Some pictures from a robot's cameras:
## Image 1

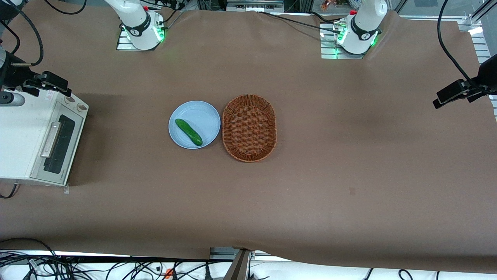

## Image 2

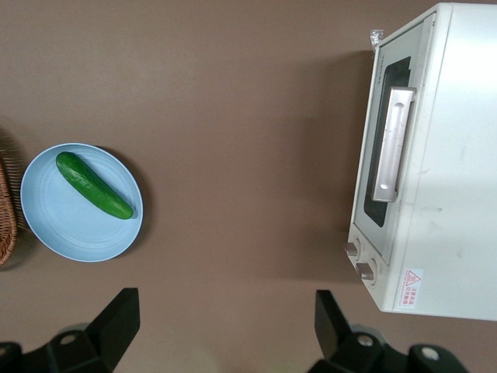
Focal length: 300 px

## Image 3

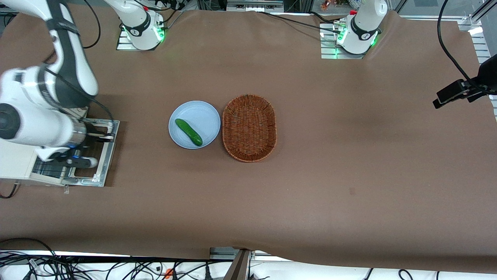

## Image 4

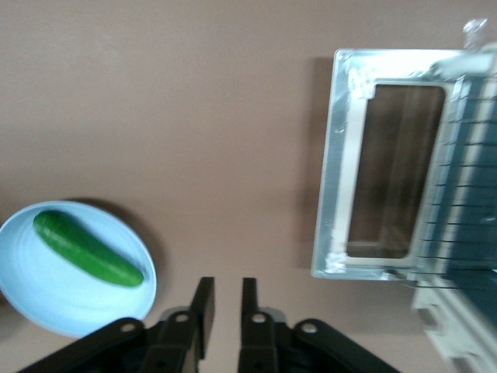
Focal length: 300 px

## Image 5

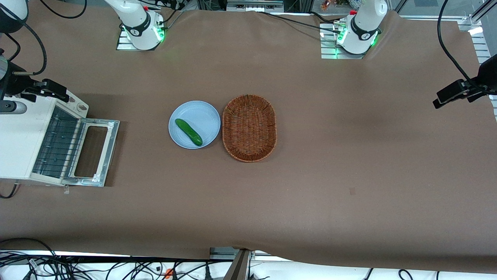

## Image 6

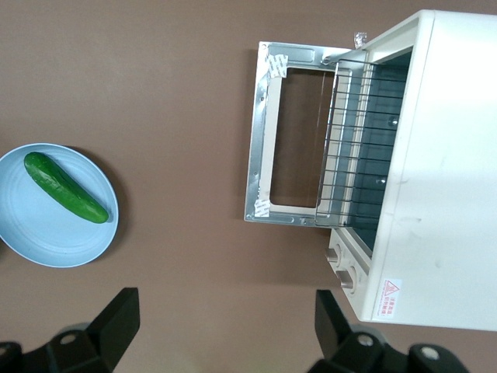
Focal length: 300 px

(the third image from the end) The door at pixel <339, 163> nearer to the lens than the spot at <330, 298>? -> Yes
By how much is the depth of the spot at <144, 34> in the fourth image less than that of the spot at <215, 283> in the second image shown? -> 25.8 centimetres
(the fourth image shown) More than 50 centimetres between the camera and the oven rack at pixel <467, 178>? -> No
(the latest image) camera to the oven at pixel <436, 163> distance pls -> 32.1 centimetres
